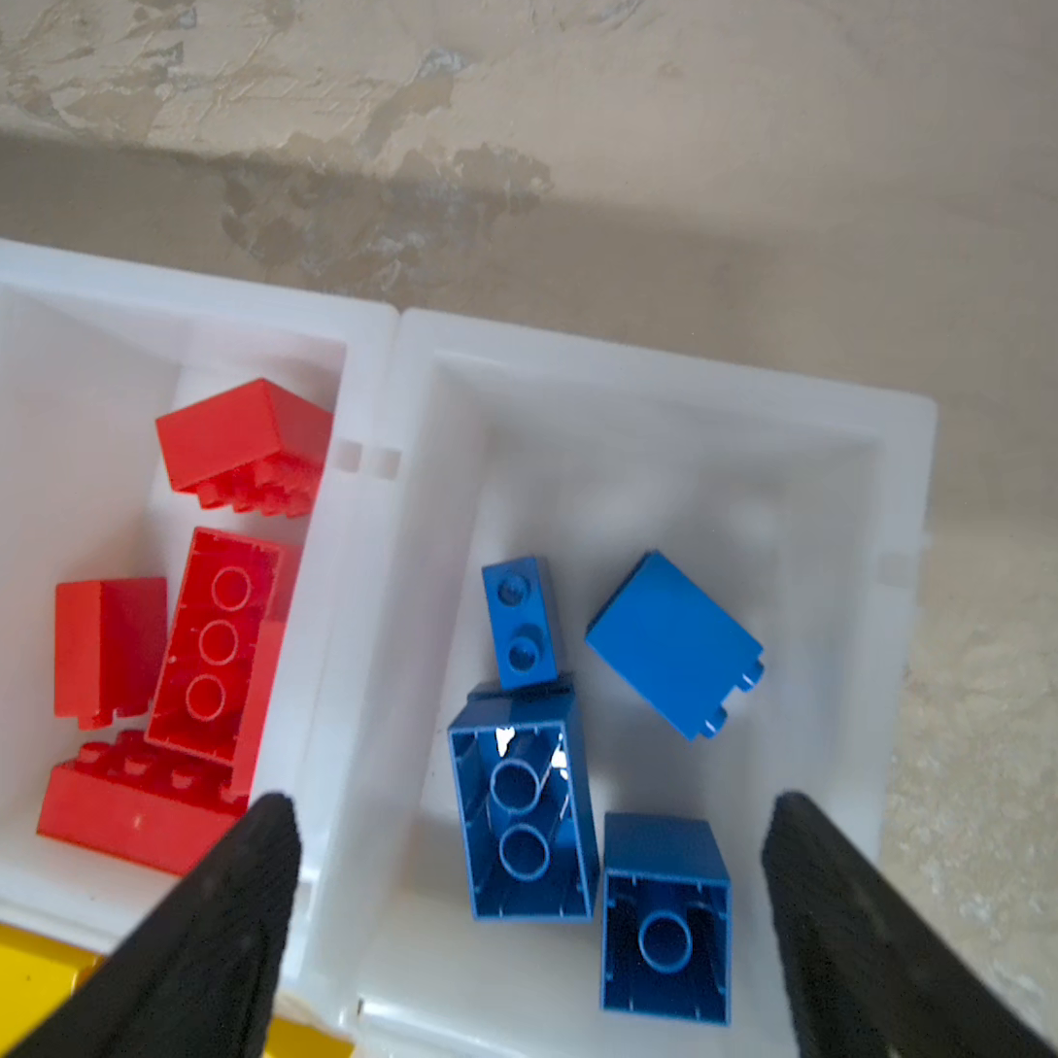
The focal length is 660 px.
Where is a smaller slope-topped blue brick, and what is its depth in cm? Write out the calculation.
Location: (663, 631)
Opposite edges: (615, 591), (728, 695)
Apparent span = sqrt((728 - 615)**2 + (695 - 591)**2) = 154 px
Actual span ~ 4.0 cm
Depth = focal length * actual span / apparent span = 660 * 4.0 / 154 = 17.1 cm
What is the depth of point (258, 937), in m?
0.083
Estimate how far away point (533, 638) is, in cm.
17.6
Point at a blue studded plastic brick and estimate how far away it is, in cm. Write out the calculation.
Location: (669, 881)
Opposite edges: (604, 917), (730, 920)
Apparent span = sqrt((730 - 604)**2 + (920 - 917)**2) = 126 px
Actual span ~ 3.2 cm
Depth = focal length * actual span / apparent span = 660 * 3.2 / 126 = 16.8 cm
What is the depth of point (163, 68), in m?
0.267
